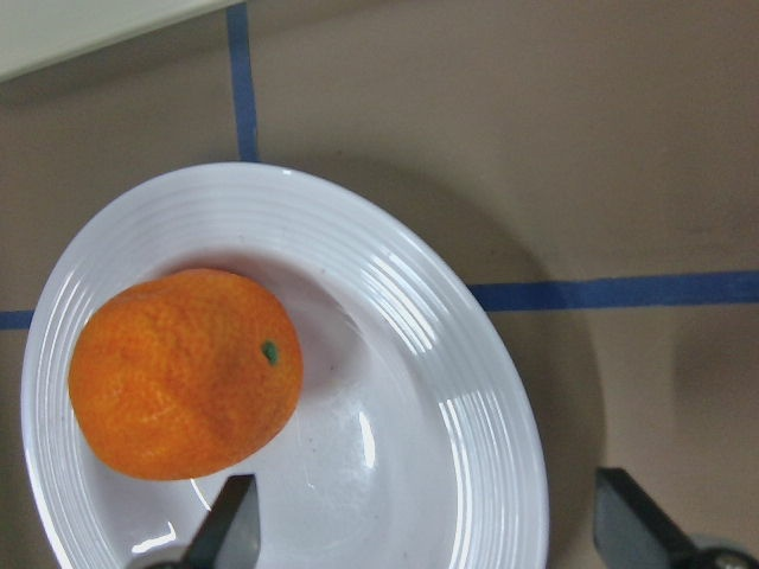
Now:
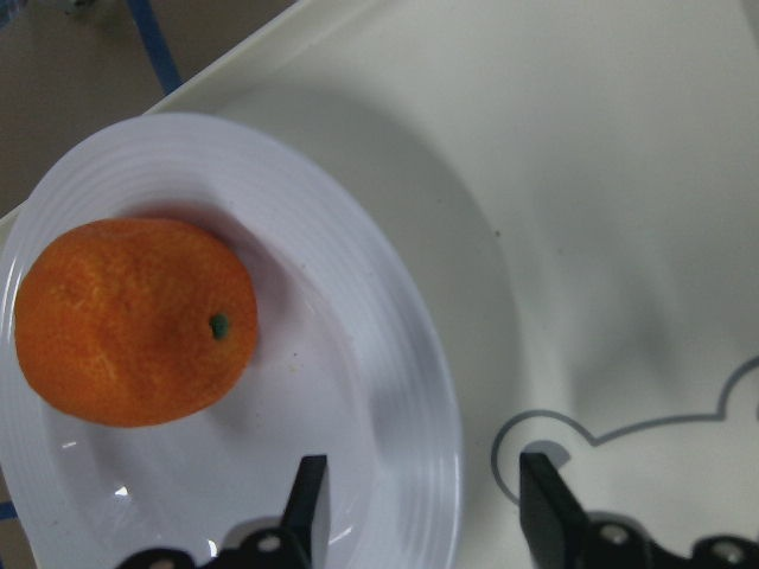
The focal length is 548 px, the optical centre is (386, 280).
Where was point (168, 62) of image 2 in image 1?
out of view
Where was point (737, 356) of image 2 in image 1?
out of view
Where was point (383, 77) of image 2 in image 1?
out of view
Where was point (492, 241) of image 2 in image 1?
out of view
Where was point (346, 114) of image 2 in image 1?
out of view
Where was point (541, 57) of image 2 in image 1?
out of view
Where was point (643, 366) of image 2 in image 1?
out of view
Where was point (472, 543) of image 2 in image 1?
out of view
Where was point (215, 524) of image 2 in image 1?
out of view
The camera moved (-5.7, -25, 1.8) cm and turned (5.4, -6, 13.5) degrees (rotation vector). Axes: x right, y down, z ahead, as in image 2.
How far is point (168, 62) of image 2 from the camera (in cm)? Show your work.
Match in image 1: out of view, so can't triangulate
Depth ≈ 22.5 cm
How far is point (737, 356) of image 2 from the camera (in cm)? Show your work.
Match in image 1: out of view, so can't triangulate
Depth ≈ 14.7 cm
